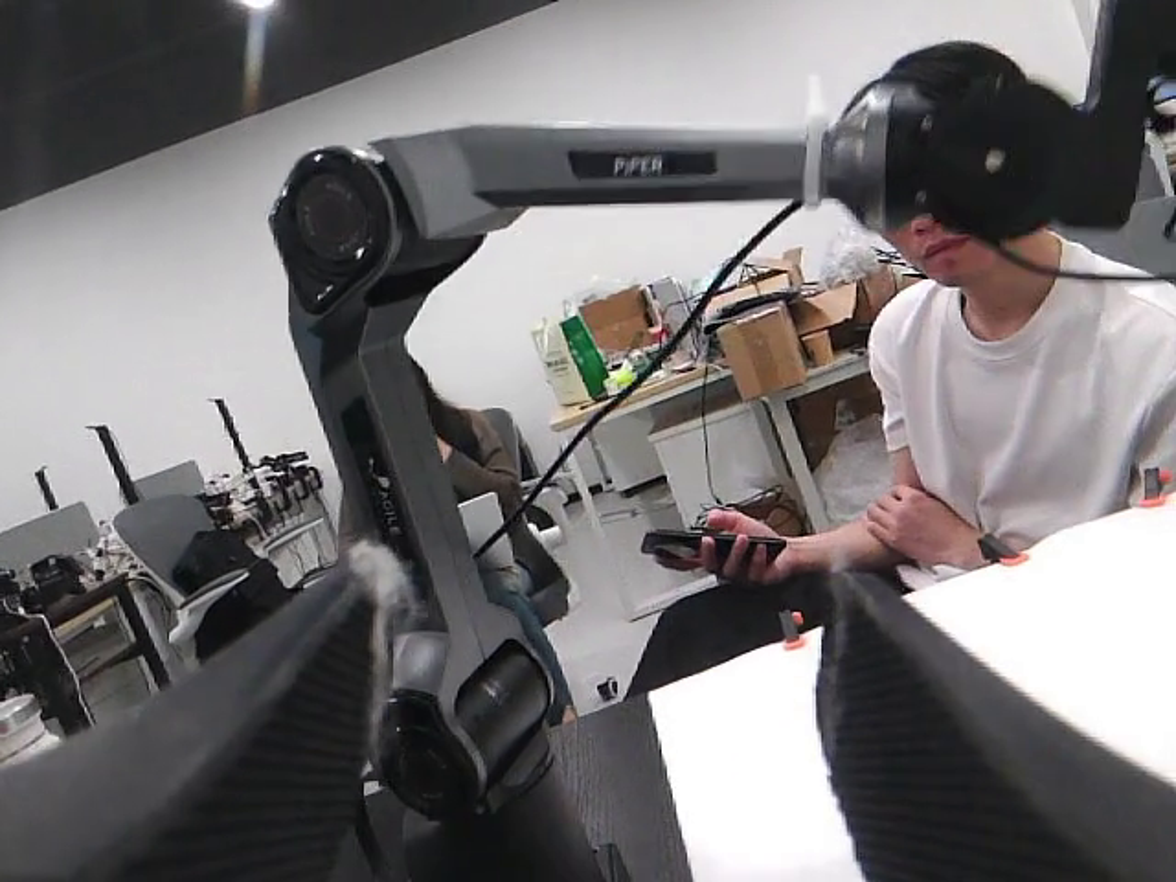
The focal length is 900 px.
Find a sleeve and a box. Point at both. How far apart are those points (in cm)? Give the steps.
Sleeve: pixel (884, 344), depth ~ 110.0 cm
Box: pixel (761, 344), depth ~ 226.9 cm
Offset across the image ~ 9.8 cm
Depth offset = 226.9 - 110.0 = 116.9 cm
Distance = sqrt(offset across the image**2 + depth offset**2) = sqrt(9.8**2 + 116.9**2) = 117.3 cm
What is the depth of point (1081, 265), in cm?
87.5
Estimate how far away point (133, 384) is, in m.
4.156
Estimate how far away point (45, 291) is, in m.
4.132
